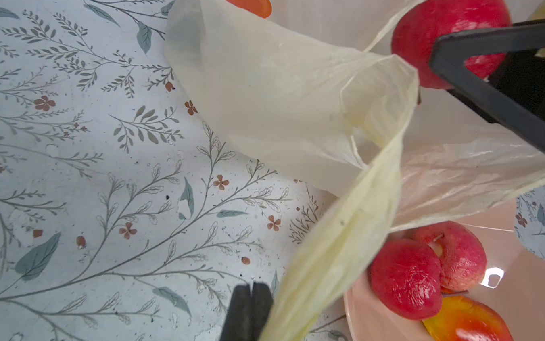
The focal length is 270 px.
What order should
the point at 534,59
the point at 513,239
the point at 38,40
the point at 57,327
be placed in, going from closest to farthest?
the point at 534,59, the point at 57,327, the point at 38,40, the point at 513,239

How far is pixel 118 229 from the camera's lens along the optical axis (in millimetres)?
216

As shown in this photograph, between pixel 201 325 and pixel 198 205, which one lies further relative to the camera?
pixel 198 205

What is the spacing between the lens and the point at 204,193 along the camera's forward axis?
0.250m

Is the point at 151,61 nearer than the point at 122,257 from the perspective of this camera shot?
No

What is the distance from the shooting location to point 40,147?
0.210 meters

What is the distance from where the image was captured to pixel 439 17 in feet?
0.446

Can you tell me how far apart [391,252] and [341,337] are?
84mm

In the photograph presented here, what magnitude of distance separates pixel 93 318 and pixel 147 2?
29.4 centimetres

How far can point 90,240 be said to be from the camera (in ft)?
0.680

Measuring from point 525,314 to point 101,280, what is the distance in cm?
38.9

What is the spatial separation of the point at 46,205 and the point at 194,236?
115 millimetres

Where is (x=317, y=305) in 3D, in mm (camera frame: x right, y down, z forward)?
(13, 36, 83)

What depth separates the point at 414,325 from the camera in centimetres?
28.5

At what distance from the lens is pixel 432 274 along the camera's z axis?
0.798 feet

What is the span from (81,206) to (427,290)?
28.6 cm

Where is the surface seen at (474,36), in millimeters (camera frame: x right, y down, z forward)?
(93, -58, 126)

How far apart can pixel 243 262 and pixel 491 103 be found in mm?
202

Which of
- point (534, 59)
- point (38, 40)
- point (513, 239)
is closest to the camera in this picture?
point (534, 59)

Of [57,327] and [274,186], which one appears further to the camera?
[274,186]

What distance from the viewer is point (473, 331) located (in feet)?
0.843

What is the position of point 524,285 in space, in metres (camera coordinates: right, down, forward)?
(0.252, 0.106, 0.302)

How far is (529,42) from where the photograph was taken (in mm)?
122
